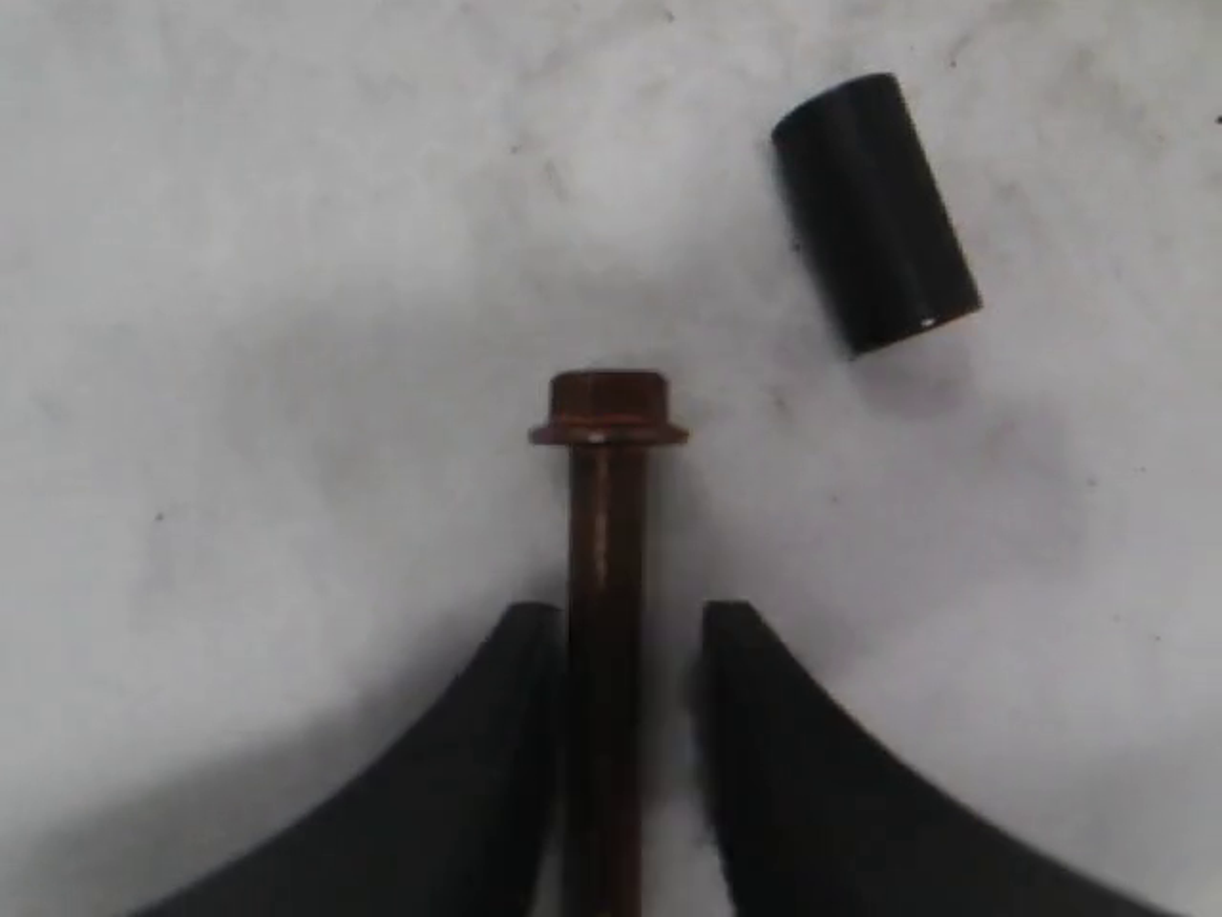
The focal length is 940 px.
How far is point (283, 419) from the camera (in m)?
0.12
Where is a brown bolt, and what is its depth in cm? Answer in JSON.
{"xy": [606, 554], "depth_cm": 11.3}
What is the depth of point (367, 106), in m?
0.13
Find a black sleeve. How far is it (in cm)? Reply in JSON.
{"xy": [877, 213], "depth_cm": 11.9}
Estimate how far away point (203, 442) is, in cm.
11.9
